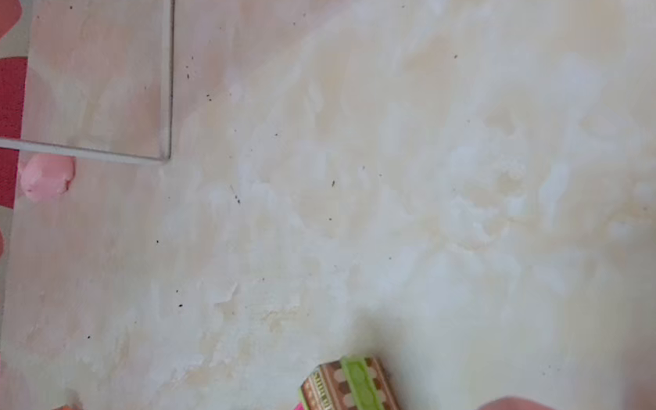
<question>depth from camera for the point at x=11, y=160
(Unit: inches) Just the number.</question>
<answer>31.0</answer>
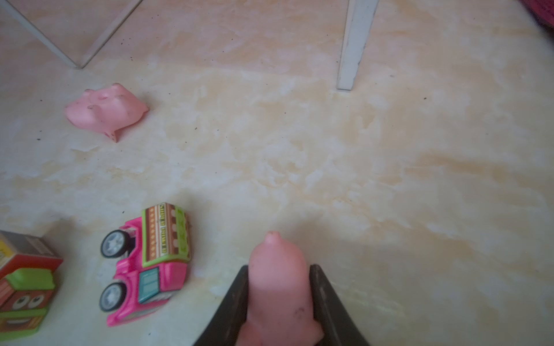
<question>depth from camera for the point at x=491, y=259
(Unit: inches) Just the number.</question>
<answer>4.1</answer>
